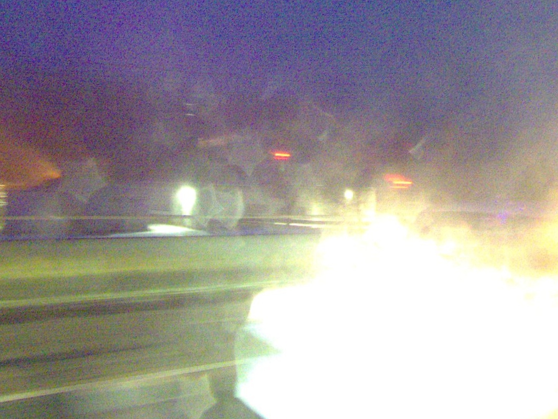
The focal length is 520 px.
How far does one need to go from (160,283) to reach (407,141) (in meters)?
6.47

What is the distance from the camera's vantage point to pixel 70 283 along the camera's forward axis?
23.6ft

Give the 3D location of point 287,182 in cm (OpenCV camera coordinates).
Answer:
(29, -85, 1643)

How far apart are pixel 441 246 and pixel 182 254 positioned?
14.7ft

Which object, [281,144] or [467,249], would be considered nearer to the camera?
[467,249]

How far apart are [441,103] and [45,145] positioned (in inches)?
1328

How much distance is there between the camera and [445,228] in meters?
4.72

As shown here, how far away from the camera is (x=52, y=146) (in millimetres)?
41502

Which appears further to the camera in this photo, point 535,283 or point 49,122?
point 49,122

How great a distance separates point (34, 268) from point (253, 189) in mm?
59142

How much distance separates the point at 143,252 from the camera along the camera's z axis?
7807 millimetres

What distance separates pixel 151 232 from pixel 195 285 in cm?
103

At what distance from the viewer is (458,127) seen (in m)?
19.6

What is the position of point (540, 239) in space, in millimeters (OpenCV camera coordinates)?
(1818, 195, 3558)

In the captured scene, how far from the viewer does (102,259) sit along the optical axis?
7518 millimetres

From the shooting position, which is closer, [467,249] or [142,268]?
[467,249]

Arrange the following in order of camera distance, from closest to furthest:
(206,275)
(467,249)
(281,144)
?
(467,249)
(206,275)
(281,144)

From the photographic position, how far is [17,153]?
1610 inches

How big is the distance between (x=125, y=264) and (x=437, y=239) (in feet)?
15.5

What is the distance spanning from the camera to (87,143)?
43656mm

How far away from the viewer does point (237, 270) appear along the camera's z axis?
333 inches

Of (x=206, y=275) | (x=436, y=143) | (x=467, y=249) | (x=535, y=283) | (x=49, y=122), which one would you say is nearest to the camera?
(x=535, y=283)

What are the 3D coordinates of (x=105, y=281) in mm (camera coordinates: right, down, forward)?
(-2459, 977, 7420)
